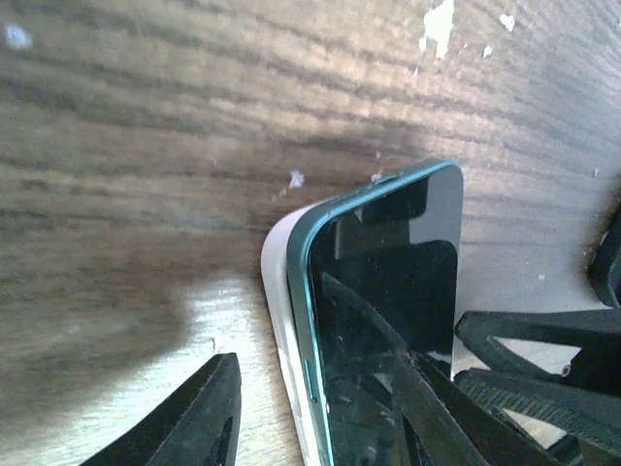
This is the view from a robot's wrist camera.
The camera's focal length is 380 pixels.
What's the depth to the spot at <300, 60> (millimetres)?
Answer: I'd estimate 104 millimeters.
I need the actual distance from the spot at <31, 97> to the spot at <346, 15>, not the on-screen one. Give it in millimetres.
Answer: approx 83 millimeters
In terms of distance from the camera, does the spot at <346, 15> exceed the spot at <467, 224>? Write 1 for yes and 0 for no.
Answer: 0
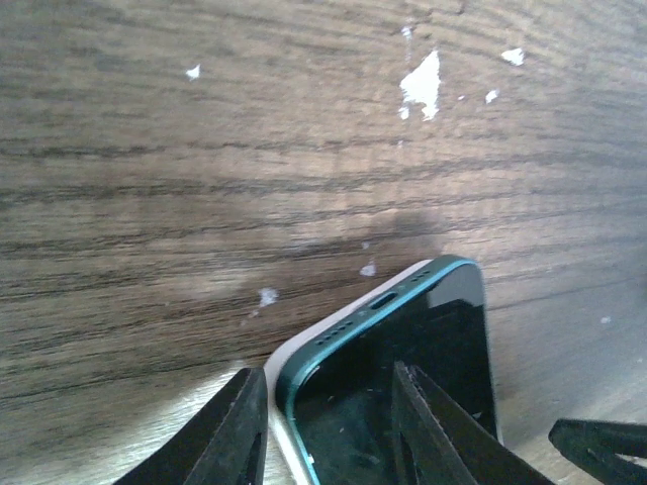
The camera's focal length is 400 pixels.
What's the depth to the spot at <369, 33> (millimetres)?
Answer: I'd estimate 107 millimeters.
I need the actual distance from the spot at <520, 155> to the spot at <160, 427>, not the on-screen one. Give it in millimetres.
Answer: approx 147 millimeters
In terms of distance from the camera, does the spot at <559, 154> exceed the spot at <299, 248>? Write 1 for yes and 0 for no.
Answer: 1
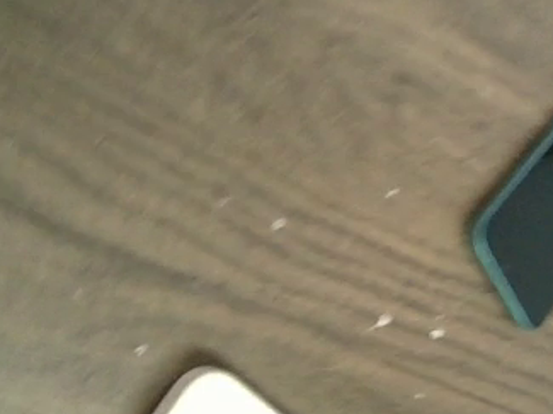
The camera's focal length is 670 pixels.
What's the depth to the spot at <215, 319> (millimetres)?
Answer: I'd estimate 256 millimeters.
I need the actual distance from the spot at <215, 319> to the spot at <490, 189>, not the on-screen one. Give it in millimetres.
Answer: approx 158 millimeters
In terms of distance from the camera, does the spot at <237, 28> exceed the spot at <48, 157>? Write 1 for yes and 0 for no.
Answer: 1
